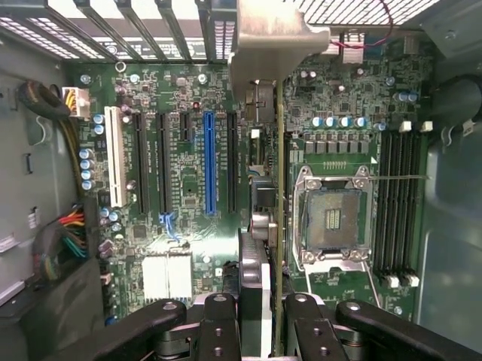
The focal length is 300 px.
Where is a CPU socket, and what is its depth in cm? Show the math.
Position in the image: (332, 219)
Edges: (331, 176), (331, 268)
Apparent size = 268 - 176 = 92 px
Actual size: about 8.8 cm
Distance = focal length * actual size / apparent size = 300 * 8.8 / 92 = 28.7 cm
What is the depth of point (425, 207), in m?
0.286
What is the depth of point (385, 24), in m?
0.222
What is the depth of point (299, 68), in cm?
26.1
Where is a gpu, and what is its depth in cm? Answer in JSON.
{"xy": [279, 219], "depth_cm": 12.4}
